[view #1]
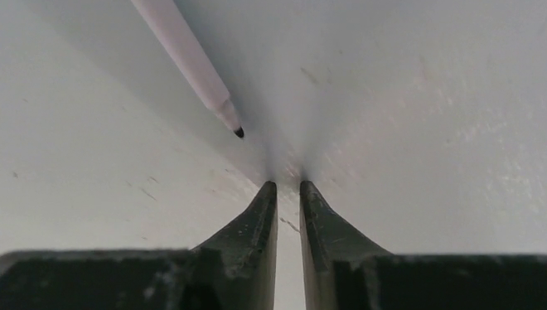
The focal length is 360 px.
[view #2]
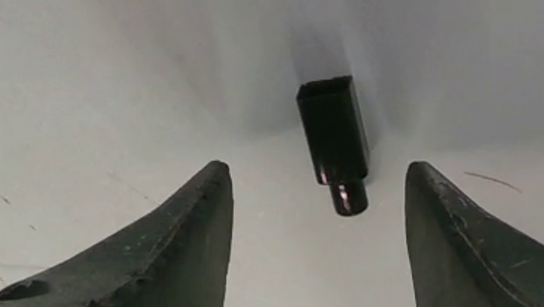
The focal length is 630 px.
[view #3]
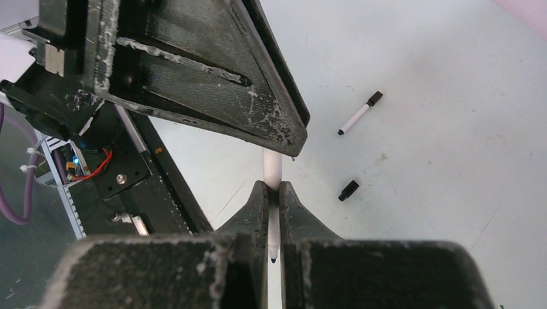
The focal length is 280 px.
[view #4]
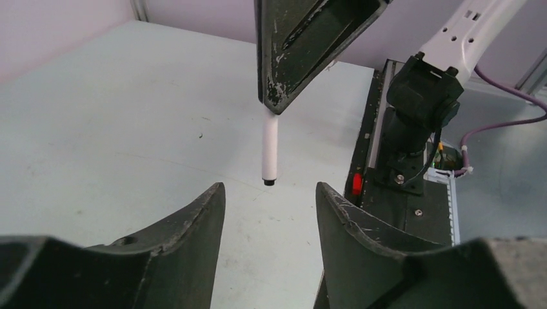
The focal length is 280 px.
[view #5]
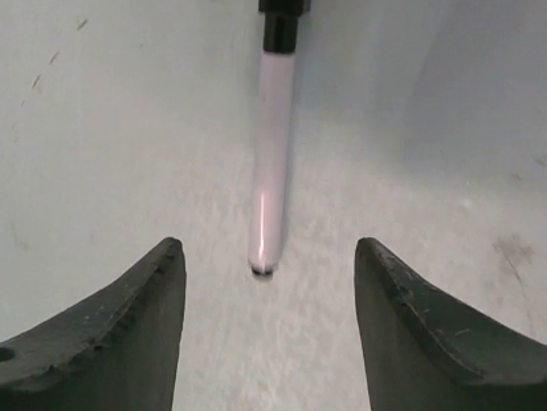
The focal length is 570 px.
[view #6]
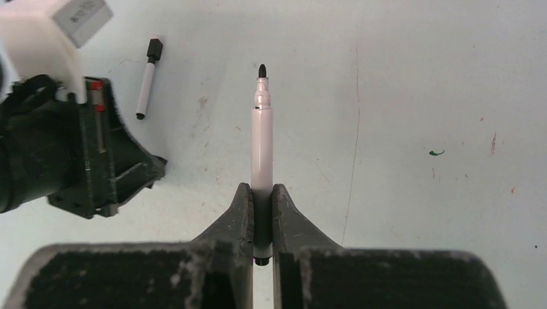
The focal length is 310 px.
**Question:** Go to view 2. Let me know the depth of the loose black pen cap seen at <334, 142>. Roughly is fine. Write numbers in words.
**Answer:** Fifteen centimetres

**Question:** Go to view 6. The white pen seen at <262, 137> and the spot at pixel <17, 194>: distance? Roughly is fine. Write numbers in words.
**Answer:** Fifteen centimetres

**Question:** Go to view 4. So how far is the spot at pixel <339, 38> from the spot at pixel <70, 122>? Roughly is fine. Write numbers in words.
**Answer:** Fifty-two centimetres

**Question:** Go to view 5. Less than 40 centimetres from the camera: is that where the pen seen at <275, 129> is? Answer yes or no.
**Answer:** Yes

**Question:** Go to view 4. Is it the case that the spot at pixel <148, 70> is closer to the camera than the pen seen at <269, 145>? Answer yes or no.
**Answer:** No

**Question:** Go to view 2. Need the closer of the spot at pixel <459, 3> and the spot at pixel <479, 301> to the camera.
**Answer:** The spot at pixel <479, 301>

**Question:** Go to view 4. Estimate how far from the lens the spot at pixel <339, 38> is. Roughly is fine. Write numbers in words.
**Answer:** Fifteen centimetres

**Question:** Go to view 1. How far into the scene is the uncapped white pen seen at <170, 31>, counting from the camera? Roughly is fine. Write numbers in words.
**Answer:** Ten centimetres

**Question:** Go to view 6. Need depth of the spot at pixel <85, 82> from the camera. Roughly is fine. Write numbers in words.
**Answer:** Nineteen centimetres

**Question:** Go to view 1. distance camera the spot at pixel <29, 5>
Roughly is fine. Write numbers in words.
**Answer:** Ten centimetres

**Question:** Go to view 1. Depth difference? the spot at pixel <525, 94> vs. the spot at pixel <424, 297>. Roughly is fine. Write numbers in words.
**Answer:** Eight centimetres

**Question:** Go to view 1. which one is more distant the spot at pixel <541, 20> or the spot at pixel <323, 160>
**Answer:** The spot at pixel <323, 160>

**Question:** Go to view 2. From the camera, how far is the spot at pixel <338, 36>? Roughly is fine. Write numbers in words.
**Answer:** Fifteen centimetres

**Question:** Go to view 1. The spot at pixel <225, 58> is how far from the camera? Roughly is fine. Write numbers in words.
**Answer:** Eleven centimetres

